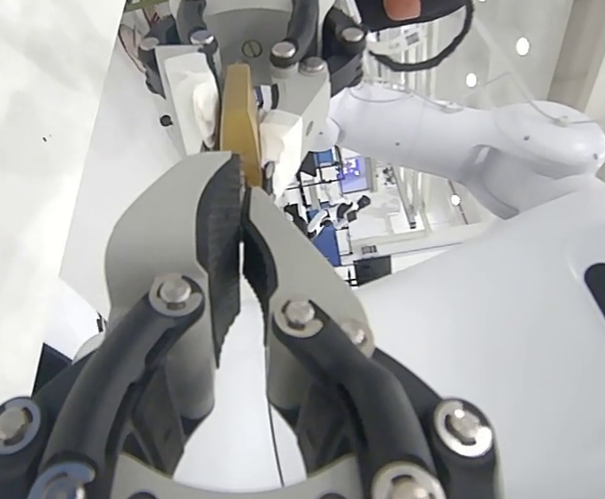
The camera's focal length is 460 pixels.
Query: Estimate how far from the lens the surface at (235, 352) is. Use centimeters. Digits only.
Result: 41
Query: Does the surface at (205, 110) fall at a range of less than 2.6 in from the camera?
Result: nope
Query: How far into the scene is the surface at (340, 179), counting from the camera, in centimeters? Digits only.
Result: 509
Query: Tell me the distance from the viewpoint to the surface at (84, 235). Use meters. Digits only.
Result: 1.51
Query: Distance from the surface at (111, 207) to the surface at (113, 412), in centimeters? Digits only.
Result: 181
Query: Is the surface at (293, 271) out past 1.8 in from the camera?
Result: yep
